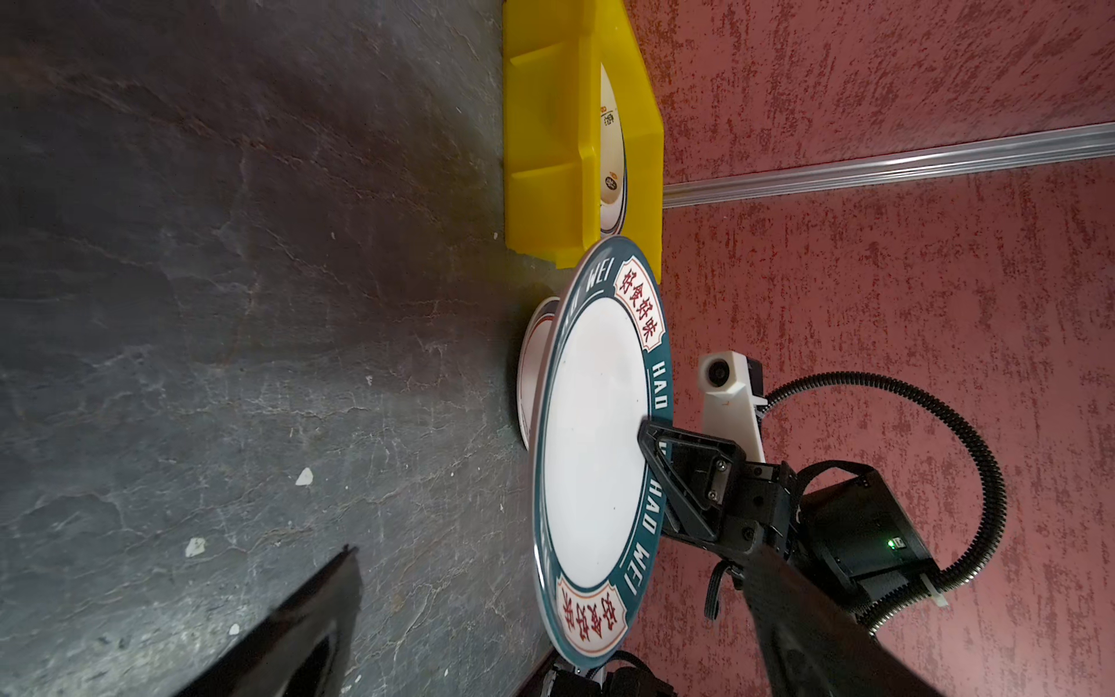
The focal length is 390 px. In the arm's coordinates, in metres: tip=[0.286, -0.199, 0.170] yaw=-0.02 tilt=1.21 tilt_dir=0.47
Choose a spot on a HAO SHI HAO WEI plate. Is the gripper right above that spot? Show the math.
HAO SHI HAO WEI plate: pixel (605, 376)
Where the gripper would land: (177, 483)
Gap right in the image ≈ 0.125 m
Gap up in the image ≈ 0.035 m
Image right, in the arm's axes = (cos(yaw), sin(yaw)) = (cos(-0.02), sin(-0.02)) = (1.000, -0.020)
Image up, in the arm's axes = (-sin(yaw), cos(yaw)) = (0.020, 1.000)
Move = gap right · image right + gap up · image up = 0.125 · (1.000, -0.020) + 0.035 · (0.020, 1.000) = (0.126, 0.033) m
Goal = tip + move = (0.286, -0.199) + (0.126, 0.033) = (0.412, -0.166) m
Length of the move = √(0.126² + 0.033²) = 0.130 m
Lined up (within 0.02 m)? 0.130 ≥ 0.02, so no
